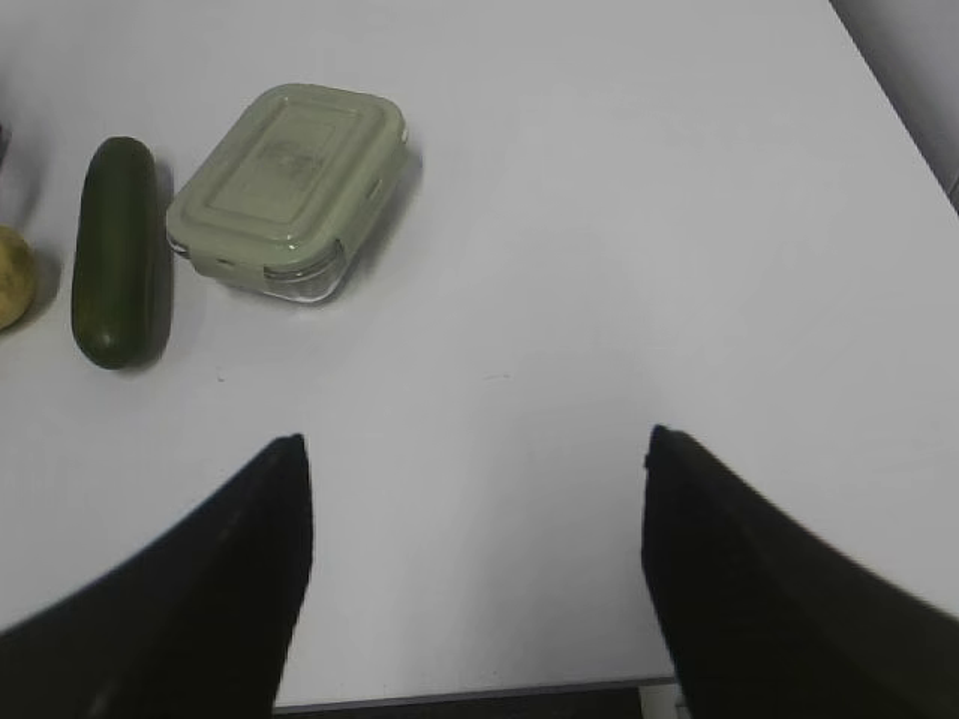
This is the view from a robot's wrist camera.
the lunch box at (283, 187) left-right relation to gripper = left
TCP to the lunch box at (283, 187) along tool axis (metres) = 0.299
